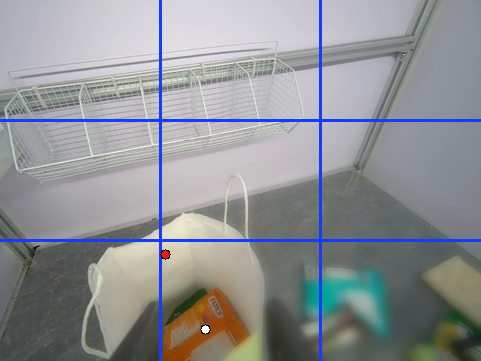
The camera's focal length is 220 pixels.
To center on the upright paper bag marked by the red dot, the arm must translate left.
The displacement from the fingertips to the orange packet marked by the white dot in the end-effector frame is 0.2 in left, 10.3 in down and 6.3 in forward.
